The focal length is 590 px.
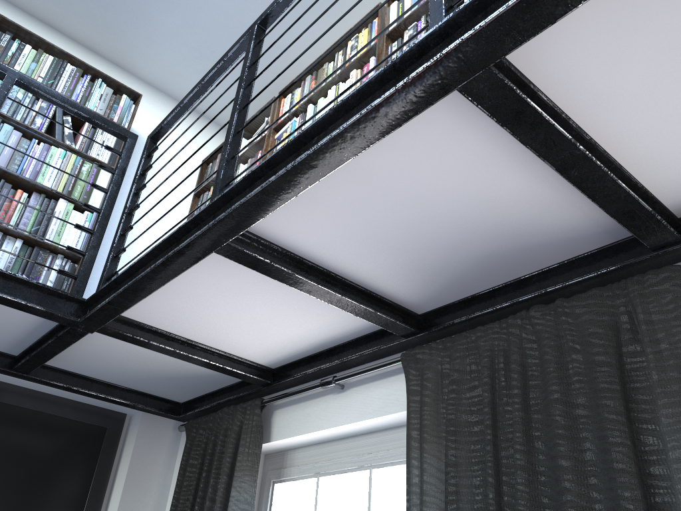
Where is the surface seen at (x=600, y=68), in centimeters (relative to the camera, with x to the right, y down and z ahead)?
(50, -31, 113)

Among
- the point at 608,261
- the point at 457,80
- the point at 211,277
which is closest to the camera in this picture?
the point at 457,80

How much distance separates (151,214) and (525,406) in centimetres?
272

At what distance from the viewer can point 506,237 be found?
64.5 inches

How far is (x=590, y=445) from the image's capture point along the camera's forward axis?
1.43 metres

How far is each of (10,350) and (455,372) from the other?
82.6 inches

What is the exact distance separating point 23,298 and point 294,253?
105 cm

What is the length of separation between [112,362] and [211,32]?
2048 millimetres

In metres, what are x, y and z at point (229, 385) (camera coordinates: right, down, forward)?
(-0.55, 0.76, 2.91)

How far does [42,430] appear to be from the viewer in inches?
115

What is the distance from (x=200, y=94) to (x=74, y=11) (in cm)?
176

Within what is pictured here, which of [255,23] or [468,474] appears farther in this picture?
[255,23]

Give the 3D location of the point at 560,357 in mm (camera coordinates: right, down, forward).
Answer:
(586, 335, 1572)

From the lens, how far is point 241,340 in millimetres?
2421

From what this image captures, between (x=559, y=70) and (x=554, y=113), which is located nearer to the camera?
(x=559, y=70)

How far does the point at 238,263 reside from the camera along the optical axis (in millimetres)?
1876

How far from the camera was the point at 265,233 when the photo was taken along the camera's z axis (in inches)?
67.4

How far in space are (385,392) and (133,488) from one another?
1624mm

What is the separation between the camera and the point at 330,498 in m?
2.37

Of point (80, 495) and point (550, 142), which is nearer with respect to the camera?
point (550, 142)

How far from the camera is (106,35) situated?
3700 millimetres

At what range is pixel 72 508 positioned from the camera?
288 centimetres

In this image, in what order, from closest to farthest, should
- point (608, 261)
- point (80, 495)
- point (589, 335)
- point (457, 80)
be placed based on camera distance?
point (457, 80), point (589, 335), point (608, 261), point (80, 495)
